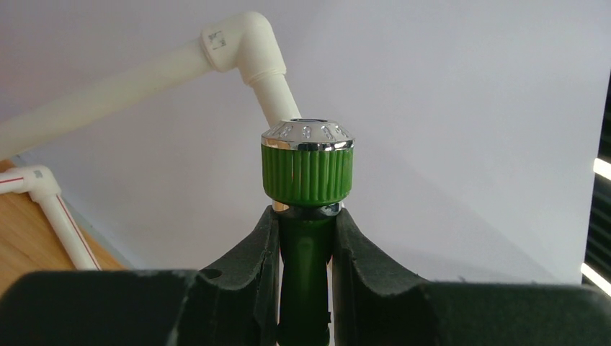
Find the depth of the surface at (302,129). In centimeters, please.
I'd say 11.6 cm.
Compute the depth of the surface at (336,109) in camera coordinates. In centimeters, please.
About 50.3 cm from the camera.
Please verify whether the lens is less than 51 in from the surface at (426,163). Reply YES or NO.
YES
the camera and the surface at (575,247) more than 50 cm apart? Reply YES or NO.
YES
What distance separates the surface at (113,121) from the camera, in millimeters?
I'd estimate 454 mm.
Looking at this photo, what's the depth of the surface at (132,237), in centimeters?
The surface at (132,237) sits about 55.8 cm away.
